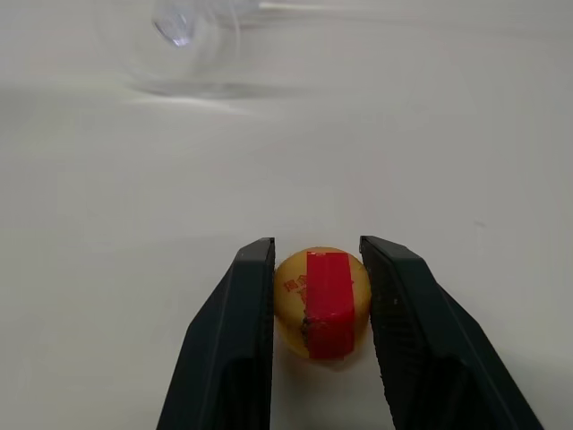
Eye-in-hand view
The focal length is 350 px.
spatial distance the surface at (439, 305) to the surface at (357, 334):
0.022 meters
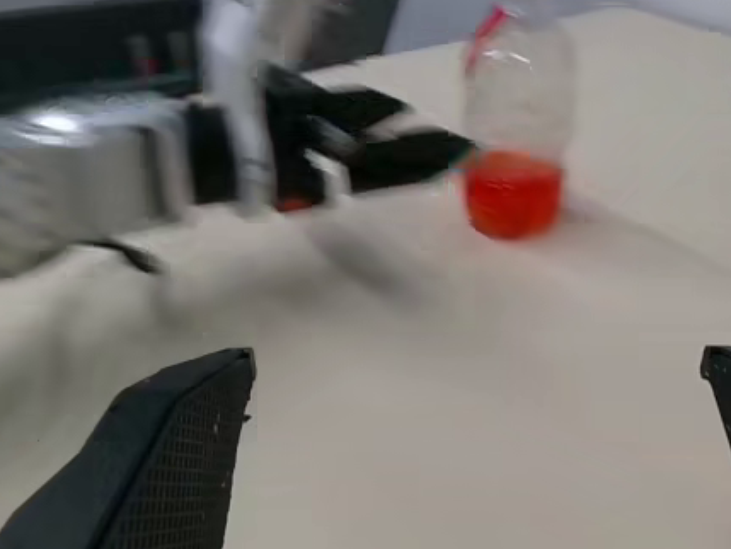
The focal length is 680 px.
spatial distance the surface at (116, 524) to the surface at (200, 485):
0.020 meters
